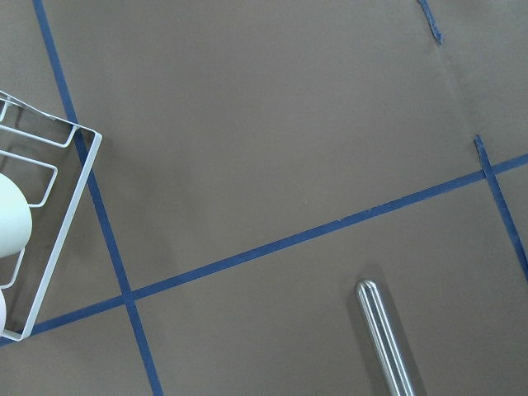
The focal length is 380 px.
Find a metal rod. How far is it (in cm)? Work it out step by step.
Pixel: (385, 346)
Edges: (373, 343), (393, 336)
Size in the image = √((393 - 373)² + (343 - 336)²) = 21 px
Real size ≈ 2.1 cm
Depth = focal length × real size / size in the image = 380 × 2.1 / 21 = 38.0 cm
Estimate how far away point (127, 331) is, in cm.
39.5
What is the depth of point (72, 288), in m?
0.398
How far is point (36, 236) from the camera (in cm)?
40.1
